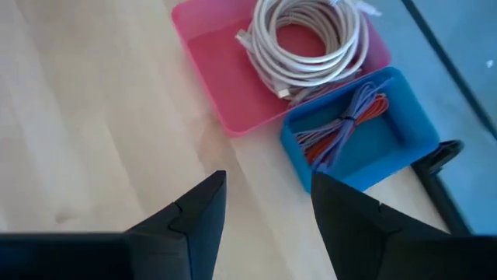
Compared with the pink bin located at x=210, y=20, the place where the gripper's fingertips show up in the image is lower.
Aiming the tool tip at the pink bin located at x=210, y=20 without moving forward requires 3 in left and 3 in up.
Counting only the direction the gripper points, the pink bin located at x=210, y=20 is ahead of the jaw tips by 12 in.
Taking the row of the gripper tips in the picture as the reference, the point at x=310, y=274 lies below it.
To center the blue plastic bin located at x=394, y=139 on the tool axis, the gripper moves 9 in right and 3 in down.
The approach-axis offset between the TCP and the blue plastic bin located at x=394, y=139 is 11 in.
